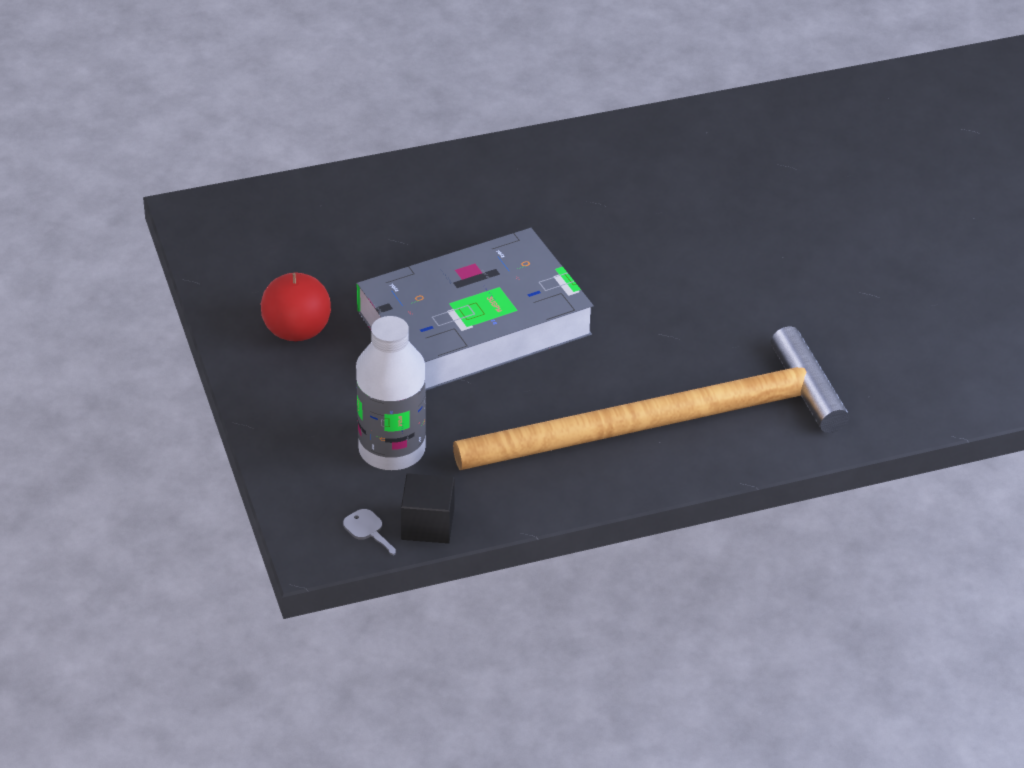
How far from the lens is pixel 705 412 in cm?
216.9

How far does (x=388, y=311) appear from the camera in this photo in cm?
222.3

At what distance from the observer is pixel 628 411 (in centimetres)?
215.1

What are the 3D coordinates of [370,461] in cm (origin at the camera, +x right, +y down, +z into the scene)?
(-11.9, 6.5, 213.1)

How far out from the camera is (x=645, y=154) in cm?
244.6

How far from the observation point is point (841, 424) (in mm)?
2170

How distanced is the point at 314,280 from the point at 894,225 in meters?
0.554

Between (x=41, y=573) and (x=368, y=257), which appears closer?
(x=368, y=257)

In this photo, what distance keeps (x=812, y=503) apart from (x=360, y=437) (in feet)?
4.112

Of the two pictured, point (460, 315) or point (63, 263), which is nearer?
point (460, 315)

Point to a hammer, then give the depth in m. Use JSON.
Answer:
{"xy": [671, 409], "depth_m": 2.159}

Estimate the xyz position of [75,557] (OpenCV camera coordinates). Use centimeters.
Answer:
(-54.4, 21.6, 317.2)

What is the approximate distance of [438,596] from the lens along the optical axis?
10.291ft

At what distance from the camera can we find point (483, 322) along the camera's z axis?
7.267 feet

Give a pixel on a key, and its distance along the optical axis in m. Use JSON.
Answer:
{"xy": [366, 527], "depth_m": 2.078}

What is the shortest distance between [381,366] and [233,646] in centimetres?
108.7

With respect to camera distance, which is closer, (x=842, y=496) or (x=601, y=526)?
(x=601, y=526)

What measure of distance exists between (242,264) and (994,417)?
68.7 centimetres

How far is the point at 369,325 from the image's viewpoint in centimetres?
225.9
